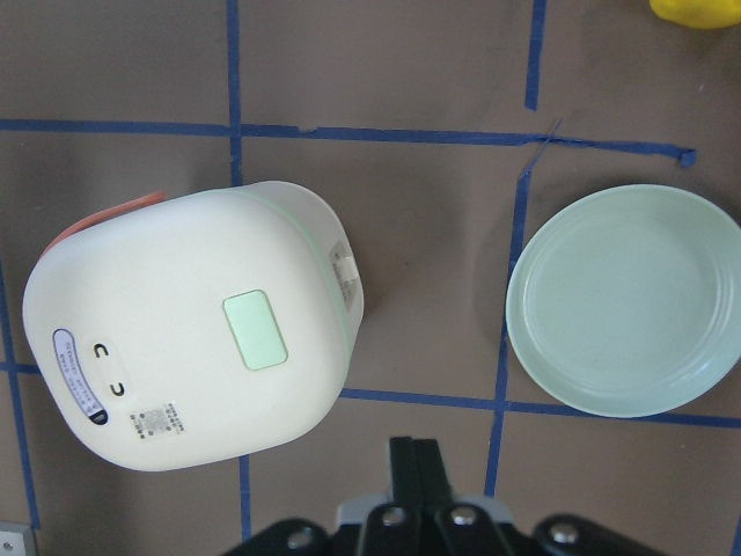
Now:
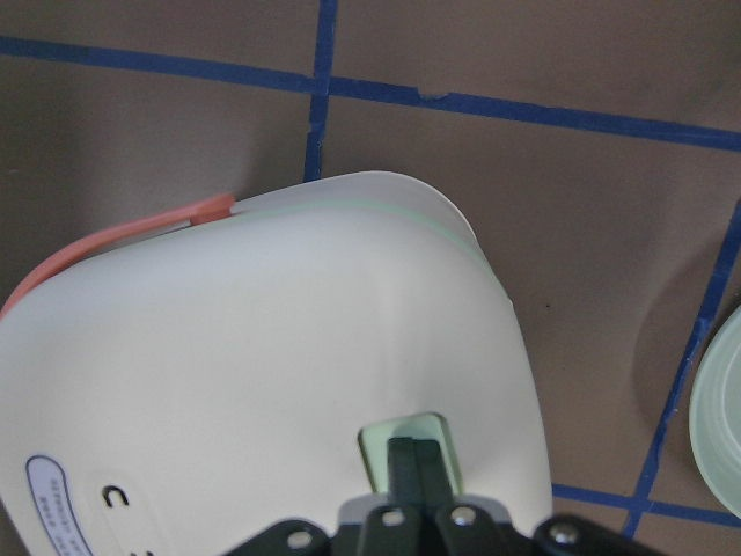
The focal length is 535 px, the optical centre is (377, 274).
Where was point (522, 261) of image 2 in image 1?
[384, 234]
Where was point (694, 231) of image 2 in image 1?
[493, 201]
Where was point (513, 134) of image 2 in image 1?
[363, 150]
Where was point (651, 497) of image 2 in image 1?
[507, 399]
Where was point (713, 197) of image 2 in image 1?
[501, 177]
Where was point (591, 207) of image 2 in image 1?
[423, 193]
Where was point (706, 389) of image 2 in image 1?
[516, 309]
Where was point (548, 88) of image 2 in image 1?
[380, 118]
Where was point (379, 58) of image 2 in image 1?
[270, 109]
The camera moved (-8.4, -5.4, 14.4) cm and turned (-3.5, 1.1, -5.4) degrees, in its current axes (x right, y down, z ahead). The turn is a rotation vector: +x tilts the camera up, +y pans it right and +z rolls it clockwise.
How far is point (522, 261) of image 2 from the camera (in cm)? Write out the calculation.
Same point in image 1: (384, 234)
Lens distortion: small
Corrected for the turn = (384, 234) rotated by (3.5, -1.1, 5.4) degrees = (379, 201)
Shift in x = 379 - 522 = -143 px
Pixels from centre = 379 - 377 = 2 px
Depth = (focal length · move right - pixels from centre · move ahead) / shift = (535 · (-8.4) - 2 · 14.4) / (-143) = (-4494 - 28.8) / (-143) = -4522.8 / (-143) = 31.6 cm
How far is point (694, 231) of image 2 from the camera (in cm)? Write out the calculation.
Same point in image 1: (493, 201)
Lens distortion: small
Corrected for the turn = (493, 201) rotated by (3.5, -1.1, 5.4) degrees = (491, 179)
Shift in x = 491 - 694 = -203 px
Pixels from centre = 491 - 377 = 114 px
Depth = (focal length · move right - pixels from centre · move ahead) / shift = (535 · (-8.4) - 114 · 14.4) / (-203) = (-4494 - 1641.6) / (-203) = -6135.6 / (-203) = 30.2 cm
